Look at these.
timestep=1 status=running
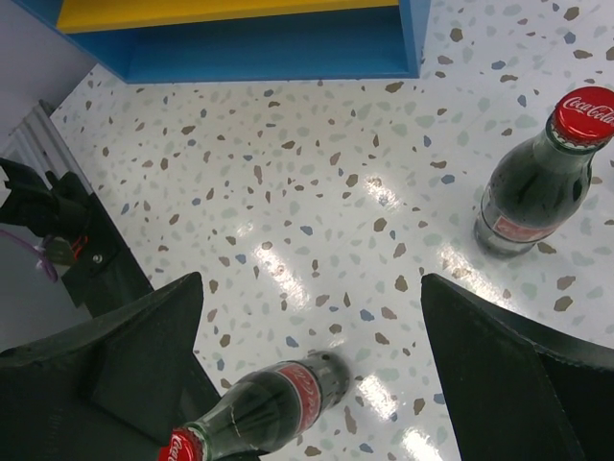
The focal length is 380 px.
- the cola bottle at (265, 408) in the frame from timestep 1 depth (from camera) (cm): 26.5
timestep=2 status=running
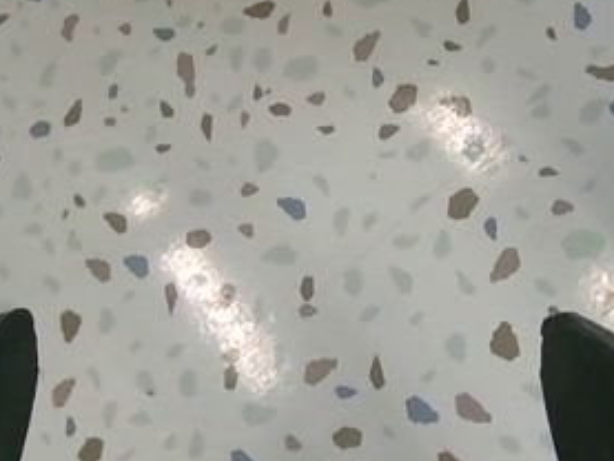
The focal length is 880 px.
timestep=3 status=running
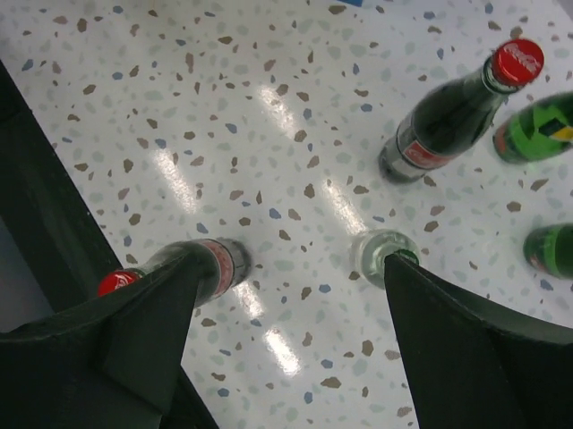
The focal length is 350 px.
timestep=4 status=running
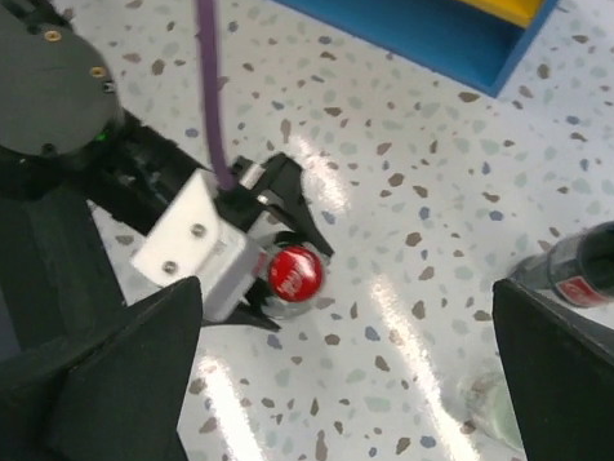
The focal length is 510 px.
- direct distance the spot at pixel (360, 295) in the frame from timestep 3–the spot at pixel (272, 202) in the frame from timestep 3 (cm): 17.2
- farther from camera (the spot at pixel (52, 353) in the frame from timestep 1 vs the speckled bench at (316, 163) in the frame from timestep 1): speckled bench at (316, 163) in the frame from timestep 1
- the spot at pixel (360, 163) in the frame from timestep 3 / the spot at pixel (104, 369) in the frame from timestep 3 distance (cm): 43.8
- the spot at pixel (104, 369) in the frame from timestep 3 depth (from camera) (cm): 7.7
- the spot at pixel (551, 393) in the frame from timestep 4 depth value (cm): 10.2
